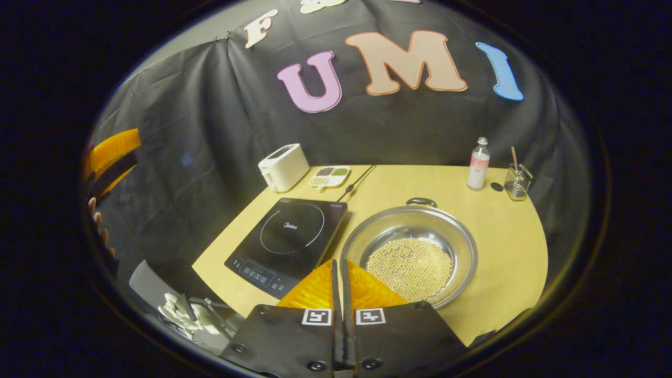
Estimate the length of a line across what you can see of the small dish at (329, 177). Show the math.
Actual span ≈ 16.7 cm
Edges: (310, 179), (348, 174)
Span in pixels = √((348 - 310)² + (179 - 174)²) = 38 px
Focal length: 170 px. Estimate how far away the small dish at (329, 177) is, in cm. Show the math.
Distance = focal length × actual span / span in pixels = 170 × 16.7 / 38 = 74.7 cm
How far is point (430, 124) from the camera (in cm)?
48.7
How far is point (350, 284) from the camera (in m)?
0.100
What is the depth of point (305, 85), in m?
0.543
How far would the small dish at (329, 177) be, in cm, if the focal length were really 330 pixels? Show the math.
Distance = focal length × actual span / span in pixels = 330 × 16.7 / 38 = 145.0 cm
